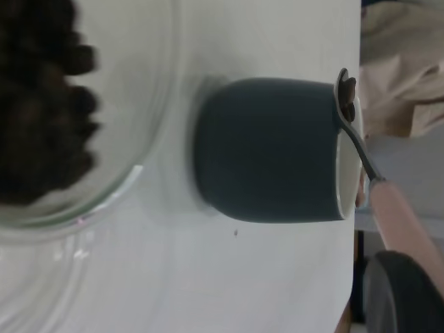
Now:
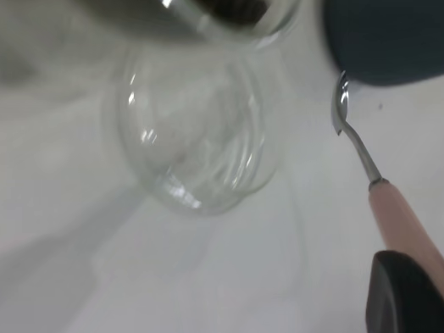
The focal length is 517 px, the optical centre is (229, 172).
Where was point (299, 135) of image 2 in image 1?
[140, 258]
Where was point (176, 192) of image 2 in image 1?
out of view
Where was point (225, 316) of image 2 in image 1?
out of view
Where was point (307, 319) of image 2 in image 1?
out of view
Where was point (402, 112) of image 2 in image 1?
[259, 236]
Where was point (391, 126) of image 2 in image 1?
[245, 251]
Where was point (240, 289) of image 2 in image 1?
out of view
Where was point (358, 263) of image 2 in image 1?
out of view
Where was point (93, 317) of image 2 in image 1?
out of view
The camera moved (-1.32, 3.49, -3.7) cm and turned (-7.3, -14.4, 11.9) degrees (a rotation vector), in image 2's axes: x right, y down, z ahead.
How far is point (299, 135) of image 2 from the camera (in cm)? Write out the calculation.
In image 1: (140, 258)
Lens distortion: small
Without the rotation = (140, 258) rotated by (7.3, 14.4, -11.9) degrees = (283, 194)
Shift in y = 194 - 135 = 59 px
Pixels from centre = 194 - 172 = 22 px
Depth = (focal length * move down - pixels from centre * move ahead) / shift = (517 * 3.49 - 22 * (-3.7)) / 59 = (1804.33 - (-81.4)) / 59 = 1885.73 / 59 = 32.0 cm
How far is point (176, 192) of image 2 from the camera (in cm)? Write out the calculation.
In image 1: out of view, so can't triangulate
Depth by eye ~ 23.1 cm
